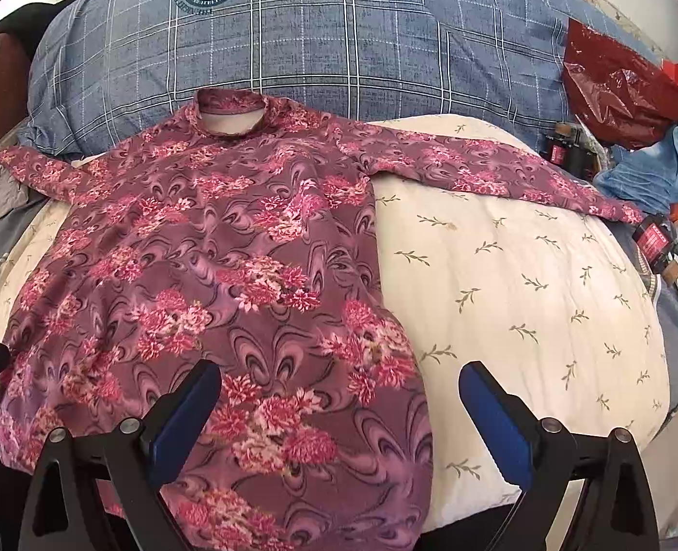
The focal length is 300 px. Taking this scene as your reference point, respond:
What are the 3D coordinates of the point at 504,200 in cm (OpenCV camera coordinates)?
(17.2, -7.7, 26.8)

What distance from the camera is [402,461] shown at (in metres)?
0.13

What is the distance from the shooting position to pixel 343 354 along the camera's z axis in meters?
0.17

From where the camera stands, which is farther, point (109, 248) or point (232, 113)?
point (232, 113)

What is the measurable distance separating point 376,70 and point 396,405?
46.7 cm

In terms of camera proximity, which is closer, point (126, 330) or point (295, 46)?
point (126, 330)

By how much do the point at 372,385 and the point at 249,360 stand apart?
77mm

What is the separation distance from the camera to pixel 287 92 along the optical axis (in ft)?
1.34

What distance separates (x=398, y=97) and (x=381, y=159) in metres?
0.20

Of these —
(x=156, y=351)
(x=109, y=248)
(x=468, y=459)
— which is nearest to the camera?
(x=468, y=459)

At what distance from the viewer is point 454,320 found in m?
0.19

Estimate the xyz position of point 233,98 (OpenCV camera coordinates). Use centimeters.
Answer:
(-17.2, -28.9, 39.9)

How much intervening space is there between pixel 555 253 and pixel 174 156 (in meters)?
0.47

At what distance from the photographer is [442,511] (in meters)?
0.13

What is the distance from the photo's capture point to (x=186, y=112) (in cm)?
39.4

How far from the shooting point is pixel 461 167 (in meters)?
0.31

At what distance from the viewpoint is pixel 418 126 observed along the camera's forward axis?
406 mm

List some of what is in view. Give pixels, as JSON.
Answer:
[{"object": "red plastic bag", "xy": [618, 86]}]
